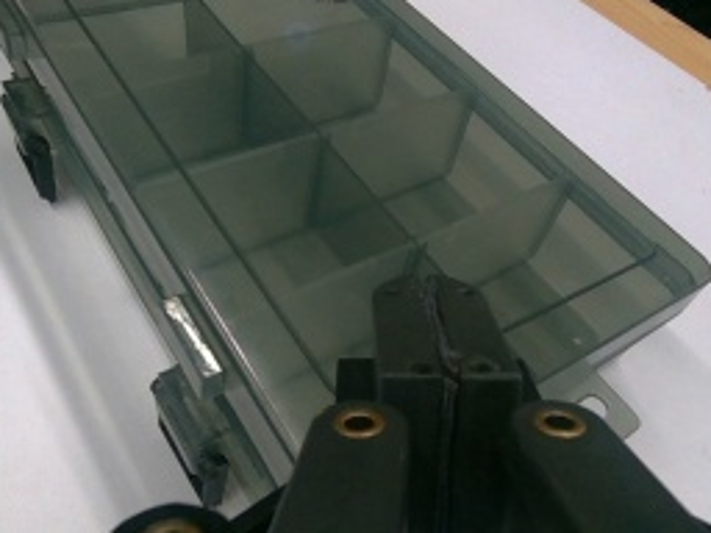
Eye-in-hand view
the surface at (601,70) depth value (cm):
31.5
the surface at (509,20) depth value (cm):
33.6
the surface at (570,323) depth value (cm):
14.8
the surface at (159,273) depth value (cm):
13.5
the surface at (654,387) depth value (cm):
19.3
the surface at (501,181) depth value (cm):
21.8
